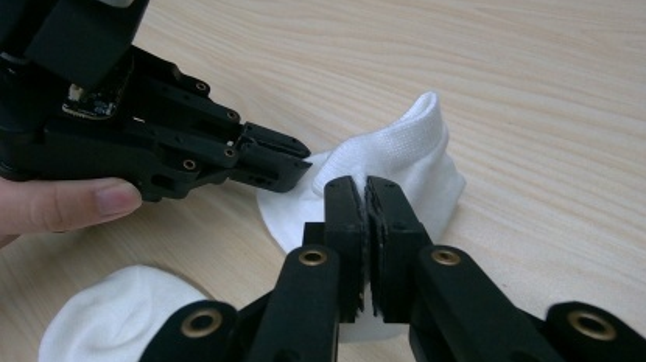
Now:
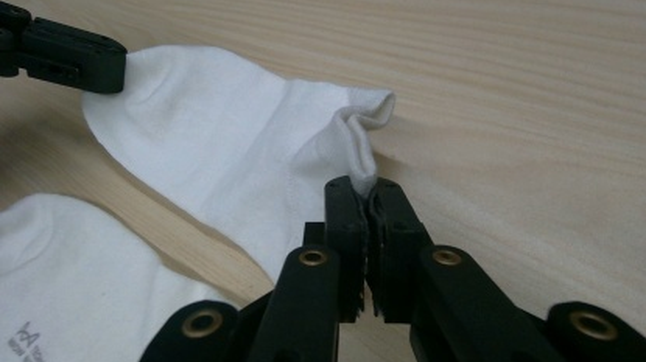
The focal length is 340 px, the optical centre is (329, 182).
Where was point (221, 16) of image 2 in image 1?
[315, 94]
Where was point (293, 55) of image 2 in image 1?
hidden
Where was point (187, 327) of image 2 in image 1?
on the gripper
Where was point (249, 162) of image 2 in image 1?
hidden
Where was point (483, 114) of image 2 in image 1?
[594, 254]
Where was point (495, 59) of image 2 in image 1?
[603, 194]
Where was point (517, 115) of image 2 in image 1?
[631, 262]
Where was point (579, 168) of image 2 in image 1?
out of view
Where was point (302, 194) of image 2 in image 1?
hidden
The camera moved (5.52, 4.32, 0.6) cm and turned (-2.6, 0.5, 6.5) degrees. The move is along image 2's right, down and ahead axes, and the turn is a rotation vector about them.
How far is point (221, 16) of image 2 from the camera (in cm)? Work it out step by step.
Match in image 1: (315, 94)
Lens distortion: small
With the camera's turn undone = (315, 94) rotated by (2.6, -0.5, -6.5) degrees = (301, 80)
Parallax in x = 301 - 221 = 80 px
Pixels from centre = 301 - 329 = -28 px
Depth = (focal length * move right - pixels from centre * move ahead) / parallax = (340 * 5.52 - (-28) * 0.6) / 80 = (1876.8 - (-16.8)) / 80 = 1893.6 / 80 = 23.7 cm
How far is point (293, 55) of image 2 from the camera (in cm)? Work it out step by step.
Match in image 1: hidden, so can't triangulate
Estimated depth ~ 20.0 cm
